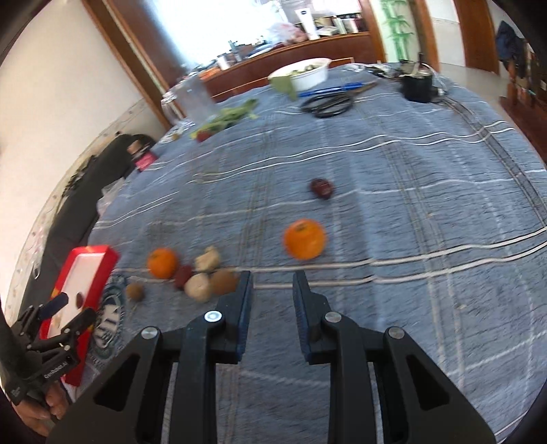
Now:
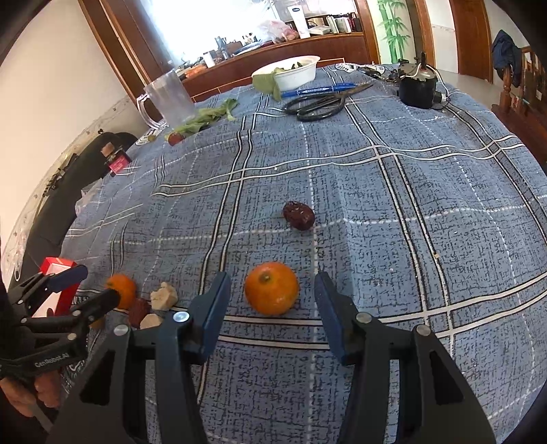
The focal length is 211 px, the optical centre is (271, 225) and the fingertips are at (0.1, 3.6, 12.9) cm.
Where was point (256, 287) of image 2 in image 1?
[294, 234]
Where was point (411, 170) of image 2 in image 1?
[409, 152]
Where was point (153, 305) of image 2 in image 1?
[198, 268]
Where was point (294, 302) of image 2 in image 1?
[323, 247]
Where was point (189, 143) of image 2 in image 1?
[218, 138]
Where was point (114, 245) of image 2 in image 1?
[152, 227]
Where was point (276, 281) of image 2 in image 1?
[310, 229]
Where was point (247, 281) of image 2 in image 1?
[286, 234]
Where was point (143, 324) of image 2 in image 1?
[187, 285]
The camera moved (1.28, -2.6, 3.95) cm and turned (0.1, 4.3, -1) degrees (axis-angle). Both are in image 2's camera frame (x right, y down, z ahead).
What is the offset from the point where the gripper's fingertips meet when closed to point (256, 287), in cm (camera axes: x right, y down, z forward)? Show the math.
Same point in image 1: (294, 234)
Lens distortion: small
With the camera's turn undone = (294, 234) rotated by (-0.1, -4.3, 1) degrees = (278, 235)
Shift in y = 235 - 287 = -52 px
Pixels from centre = 235 - 225 = 10 px
Depth = (focal length · move down - pixels from centre · move ahead) / shift = (211 · (-2.6) - 10 · 3.95) / (-52) = (-548.6 - 39.5) / (-52) = -588.1 / (-52) = 11.3 cm
Right of the camera = (x - centre x) · depth / focal length = (256 - 271) · 11.3 / 211 = -0.8 cm
Down from the camera = (y - centre y) · depth / focal length = (287 - 225) · 11.3 / 211 = 3.3 cm
Offset = (right, down, depth) - fingertips = (-0.8, 3.3, 11.3) - (0.1, 3.6, 12.9) = (-0.9, -0.3, -1.6) cm
Would closing now pinch that exact spot? yes
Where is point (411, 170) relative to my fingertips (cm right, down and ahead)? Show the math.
Same point in image 1: (409, 152)
Lens distortion: too large to triangulate
Estimated depth ≈ 14.9 cm
Right of the camera ≈ 12.2 cm
Down from the camera ≈ -4.8 cm
Offset = (right, down, depth) - fingertips = (12.2, -4.8, 14.9) - (0.1, 3.6, 12.9) = (12.1, -8.4, 2.0) cm
Would closing now pinch that exact spot? no
